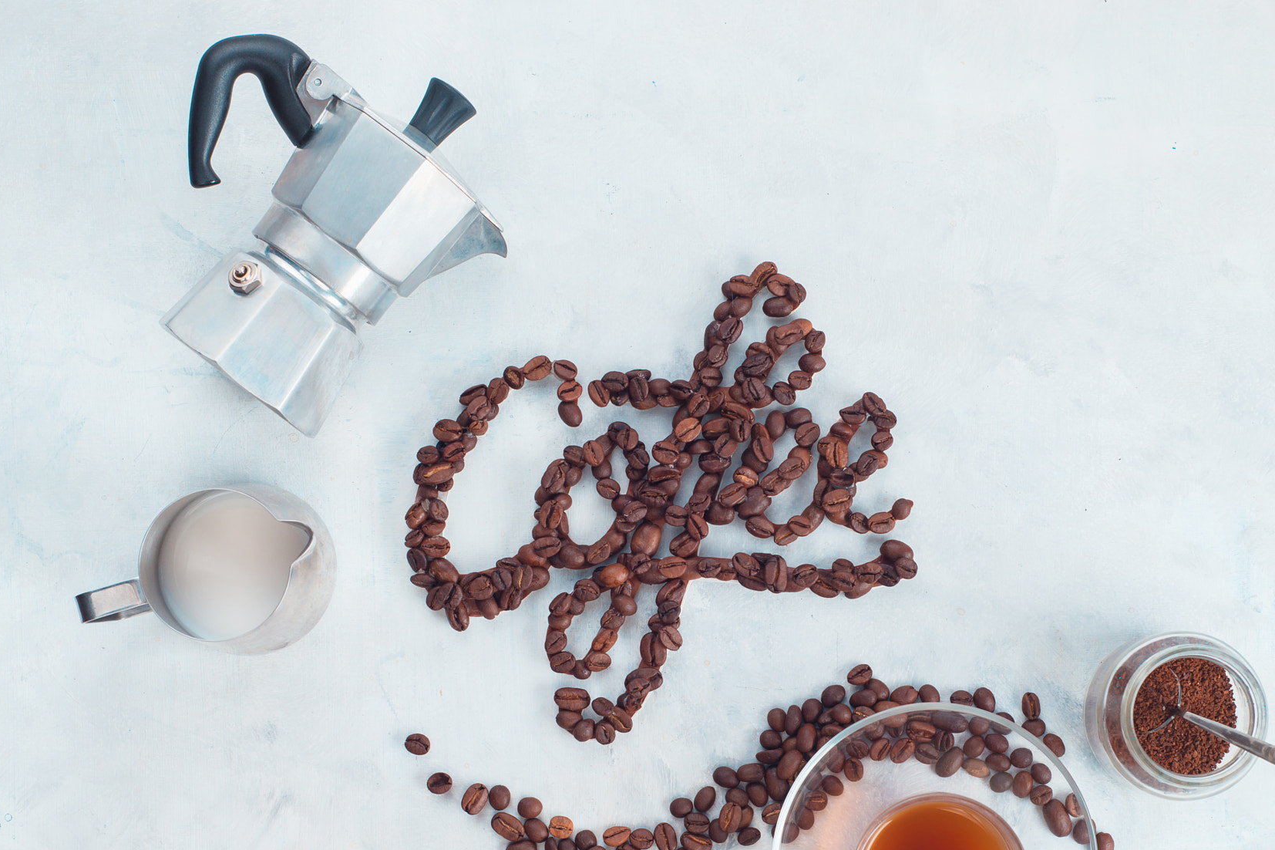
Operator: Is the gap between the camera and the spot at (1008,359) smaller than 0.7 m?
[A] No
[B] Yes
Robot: B
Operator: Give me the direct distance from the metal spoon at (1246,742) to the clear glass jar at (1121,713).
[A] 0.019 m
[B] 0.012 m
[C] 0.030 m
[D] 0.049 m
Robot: D
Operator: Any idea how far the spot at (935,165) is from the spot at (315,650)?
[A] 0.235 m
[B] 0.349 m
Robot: B
